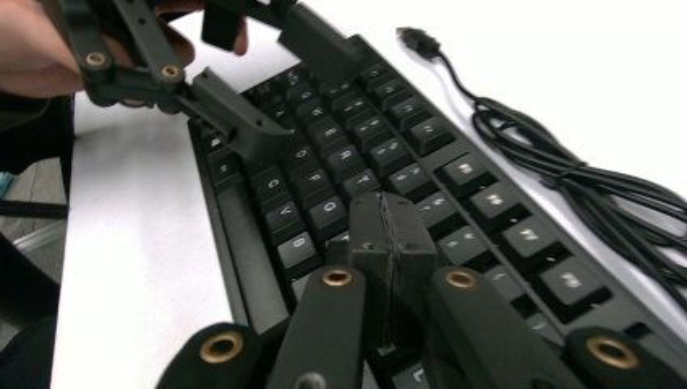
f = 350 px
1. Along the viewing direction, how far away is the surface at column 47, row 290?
approx. 0.371 meters
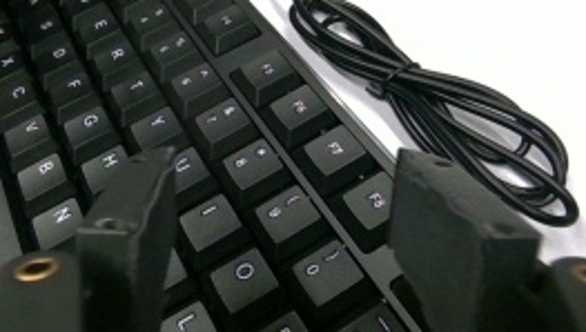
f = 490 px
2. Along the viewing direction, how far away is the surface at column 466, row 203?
approx. 0.079 meters
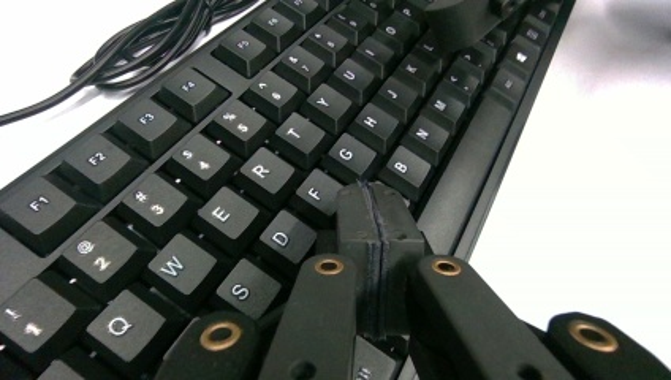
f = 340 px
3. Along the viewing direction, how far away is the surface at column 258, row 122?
approx. 0.120 meters
